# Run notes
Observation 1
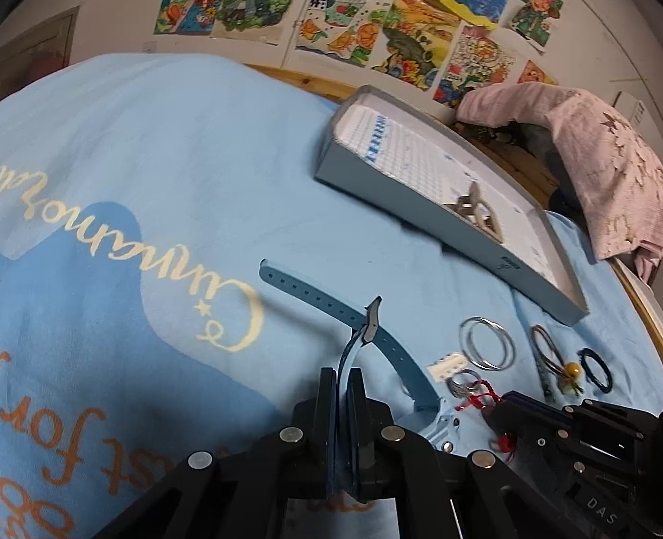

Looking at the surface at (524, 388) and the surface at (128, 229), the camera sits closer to the surface at (128, 229).
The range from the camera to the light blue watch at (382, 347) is 11.7 cm.
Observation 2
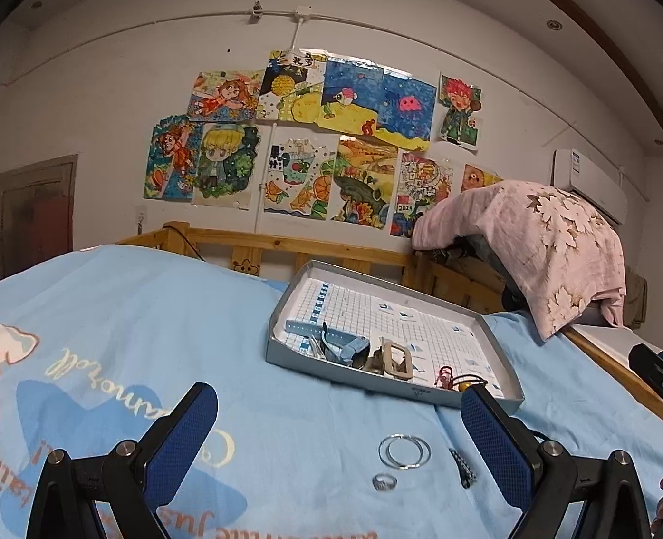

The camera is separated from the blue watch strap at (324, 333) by 35.4 cm.
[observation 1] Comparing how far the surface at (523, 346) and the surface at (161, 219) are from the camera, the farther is the surface at (523, 346).
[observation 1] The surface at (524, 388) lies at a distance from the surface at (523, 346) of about 4.4 cm.
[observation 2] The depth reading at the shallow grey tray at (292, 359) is 31.0 cm.
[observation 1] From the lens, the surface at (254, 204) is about 17.8 cm away.
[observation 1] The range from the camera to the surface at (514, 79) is 84.4 cm.
